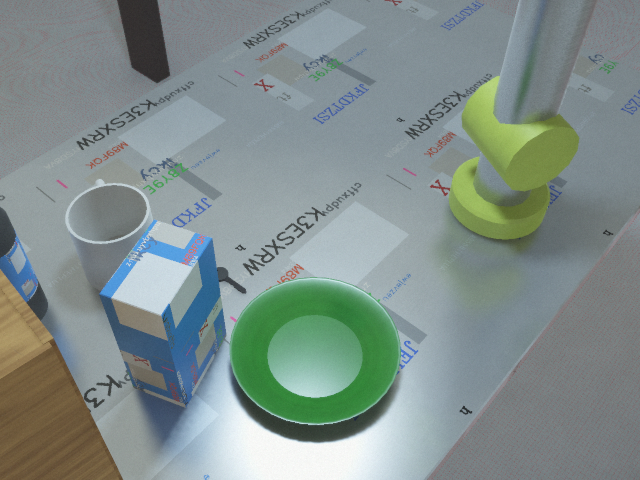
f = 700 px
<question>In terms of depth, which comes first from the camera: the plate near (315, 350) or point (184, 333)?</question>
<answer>Point (184, 333) is nearer the lens.</answer>
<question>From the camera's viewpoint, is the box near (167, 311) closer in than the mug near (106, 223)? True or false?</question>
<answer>True.</answer>
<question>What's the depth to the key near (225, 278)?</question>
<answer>About 31.4 inches.</answer>
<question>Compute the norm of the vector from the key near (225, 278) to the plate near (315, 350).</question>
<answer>~5.5 inches</answer>
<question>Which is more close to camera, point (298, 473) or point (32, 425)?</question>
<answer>It's point (32, 425).</answer>
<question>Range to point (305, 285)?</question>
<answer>30.4 inches from the camera.</answer>
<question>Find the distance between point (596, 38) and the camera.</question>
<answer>It's 92.5 inches away.</answer>
